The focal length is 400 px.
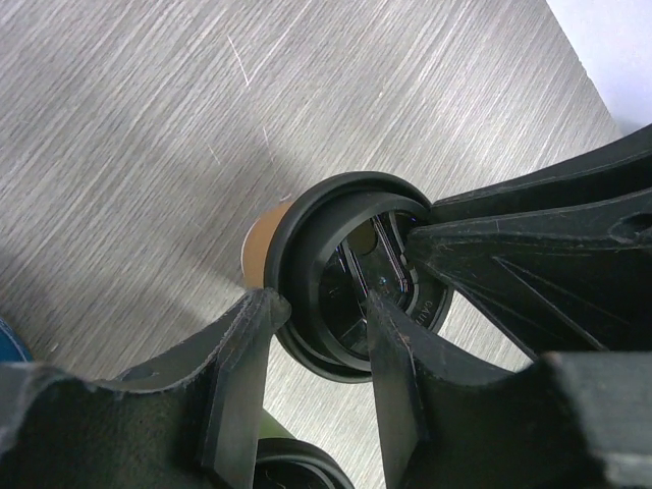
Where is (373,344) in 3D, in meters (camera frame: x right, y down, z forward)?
(0.015, 0.031, 0.128)

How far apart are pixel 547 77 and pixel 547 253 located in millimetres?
302

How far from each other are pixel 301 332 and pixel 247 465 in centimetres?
5.7

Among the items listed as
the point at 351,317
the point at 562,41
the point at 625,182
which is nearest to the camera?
the point at 625,182

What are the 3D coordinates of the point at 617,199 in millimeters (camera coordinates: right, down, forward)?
(78, -13, 106)

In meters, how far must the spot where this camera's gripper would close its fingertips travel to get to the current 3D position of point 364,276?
0.021

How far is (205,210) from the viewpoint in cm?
22.3

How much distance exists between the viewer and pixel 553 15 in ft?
1.131

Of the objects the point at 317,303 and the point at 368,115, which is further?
the point at 368,115

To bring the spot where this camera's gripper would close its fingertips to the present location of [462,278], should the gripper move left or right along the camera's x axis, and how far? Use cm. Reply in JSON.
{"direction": "right", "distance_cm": 5.3}

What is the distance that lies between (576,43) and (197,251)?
1.229ft

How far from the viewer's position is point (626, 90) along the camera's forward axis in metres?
0.377

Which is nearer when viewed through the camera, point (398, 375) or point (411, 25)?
point (398, 375)

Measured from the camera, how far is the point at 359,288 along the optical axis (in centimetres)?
15.5

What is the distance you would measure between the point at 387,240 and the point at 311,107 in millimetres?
126

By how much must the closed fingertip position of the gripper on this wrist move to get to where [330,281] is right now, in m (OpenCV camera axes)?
(0.005, -0.005, 0.001)

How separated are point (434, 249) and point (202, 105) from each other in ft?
0.494

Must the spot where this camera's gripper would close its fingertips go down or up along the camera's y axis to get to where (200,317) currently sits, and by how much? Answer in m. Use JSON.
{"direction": "down", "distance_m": 0.022}

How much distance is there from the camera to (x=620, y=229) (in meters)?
0.099

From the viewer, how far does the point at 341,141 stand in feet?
0.849

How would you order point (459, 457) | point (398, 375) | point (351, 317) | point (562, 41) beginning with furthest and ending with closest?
point (562, 41)
point (351, 317)
point (398, 375)
point (459, 457)

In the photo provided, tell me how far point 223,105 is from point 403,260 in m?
0.137

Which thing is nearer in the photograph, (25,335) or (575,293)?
(575,293)

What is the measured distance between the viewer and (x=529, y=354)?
0.137 metres

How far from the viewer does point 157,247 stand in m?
0.213

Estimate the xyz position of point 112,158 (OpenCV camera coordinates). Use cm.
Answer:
(-10.8, -4.4, 20.0)

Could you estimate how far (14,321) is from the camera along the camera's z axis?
0.613 ft
